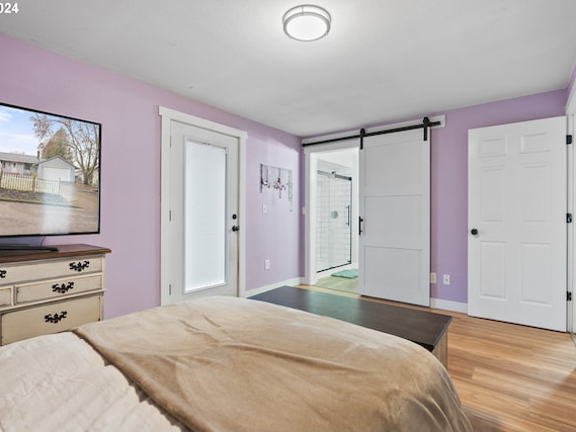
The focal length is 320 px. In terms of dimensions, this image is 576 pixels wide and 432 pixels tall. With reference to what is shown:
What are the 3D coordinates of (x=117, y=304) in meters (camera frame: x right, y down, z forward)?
(-1.43, 0.74, 2.76)

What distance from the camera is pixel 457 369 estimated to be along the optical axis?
221cm

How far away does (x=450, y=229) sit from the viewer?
11.8ft

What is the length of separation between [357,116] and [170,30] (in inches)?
93.6

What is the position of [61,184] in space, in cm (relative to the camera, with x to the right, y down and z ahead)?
(-163, -23, 237)

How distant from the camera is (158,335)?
3.70 feet

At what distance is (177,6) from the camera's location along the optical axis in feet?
6.24

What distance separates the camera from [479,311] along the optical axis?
10.8ft

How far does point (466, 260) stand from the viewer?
11.4ft

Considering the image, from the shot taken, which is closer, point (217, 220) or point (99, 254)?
point (99, 254)

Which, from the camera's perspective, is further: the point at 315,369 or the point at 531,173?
the point at 531,173

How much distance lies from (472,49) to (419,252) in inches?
87.5

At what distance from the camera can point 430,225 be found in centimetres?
372

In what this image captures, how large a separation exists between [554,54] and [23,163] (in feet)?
12.7

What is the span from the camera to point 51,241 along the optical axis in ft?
7.92

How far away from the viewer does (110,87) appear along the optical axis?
2.75 metres

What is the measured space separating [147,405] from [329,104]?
3296 millimetres

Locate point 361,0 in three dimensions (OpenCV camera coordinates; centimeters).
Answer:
(42, -122, 180)

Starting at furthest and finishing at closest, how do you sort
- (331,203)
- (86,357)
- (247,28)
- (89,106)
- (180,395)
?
(331,203) → (89,106) → (247,28) → (86,357) → (180,395)

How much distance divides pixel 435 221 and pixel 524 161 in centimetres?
104

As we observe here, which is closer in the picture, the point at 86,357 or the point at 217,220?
the point at 86,357

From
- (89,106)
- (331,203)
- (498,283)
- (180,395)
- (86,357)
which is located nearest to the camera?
(180,395)

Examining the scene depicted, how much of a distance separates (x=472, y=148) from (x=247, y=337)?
324cm
